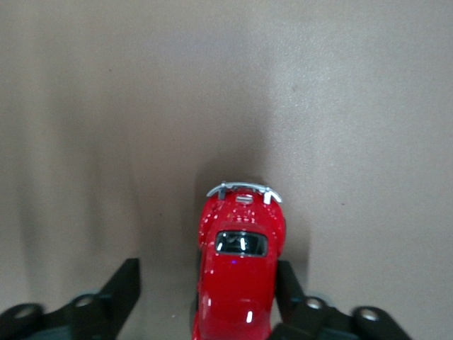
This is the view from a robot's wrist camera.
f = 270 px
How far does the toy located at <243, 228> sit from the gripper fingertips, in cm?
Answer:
about 5.2 centimeters
